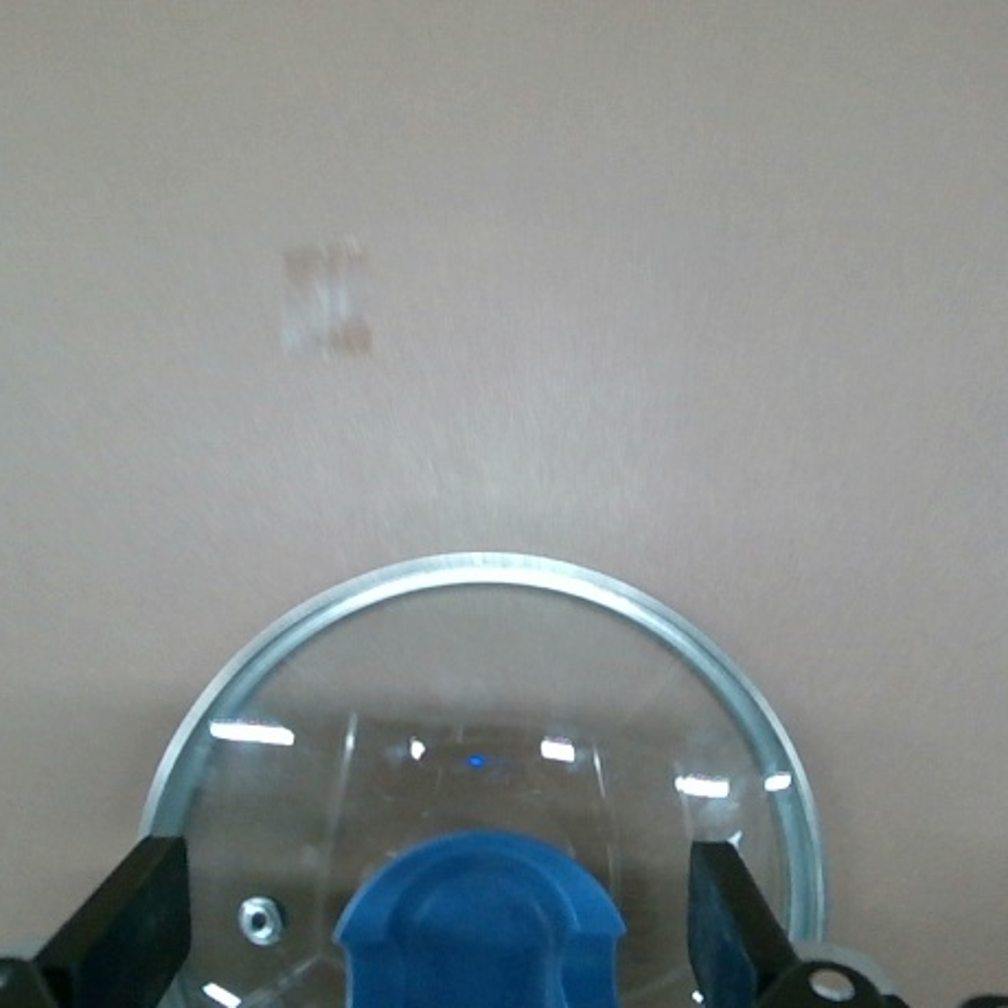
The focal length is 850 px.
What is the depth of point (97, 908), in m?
0.123
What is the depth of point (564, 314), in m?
0.226
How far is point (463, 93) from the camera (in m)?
0.230
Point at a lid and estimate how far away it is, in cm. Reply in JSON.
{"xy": [441, 695], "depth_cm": 21.7}
